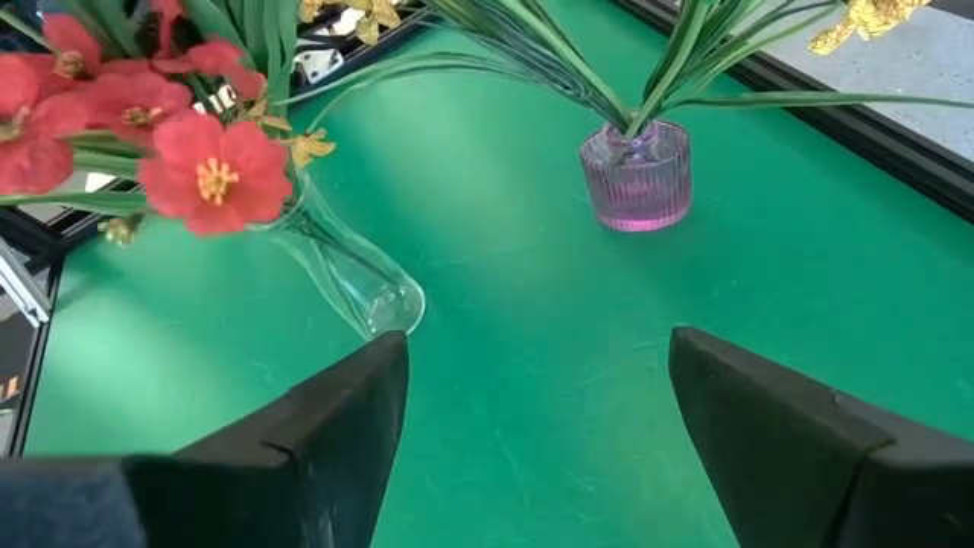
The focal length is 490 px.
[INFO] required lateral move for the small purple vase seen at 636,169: Right
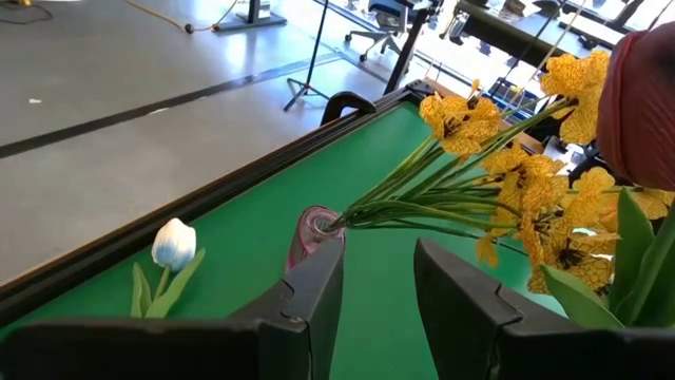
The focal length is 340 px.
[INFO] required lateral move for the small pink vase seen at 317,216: Left
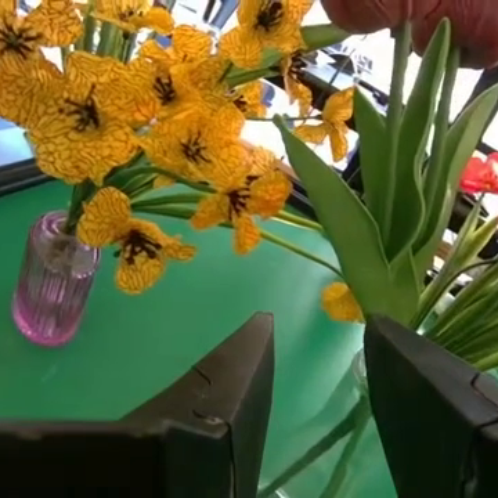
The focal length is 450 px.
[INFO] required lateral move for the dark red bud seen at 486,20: Right
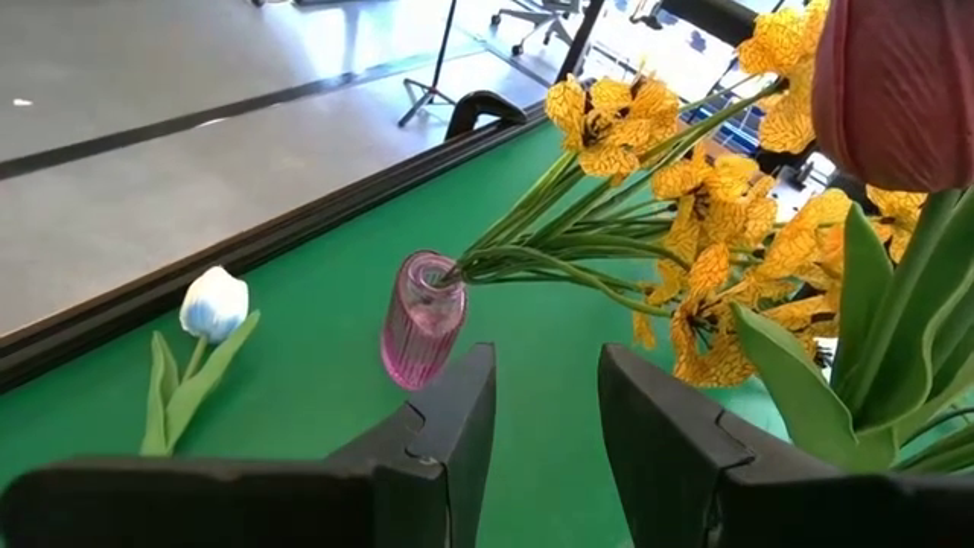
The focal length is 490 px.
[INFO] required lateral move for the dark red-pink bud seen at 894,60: Right
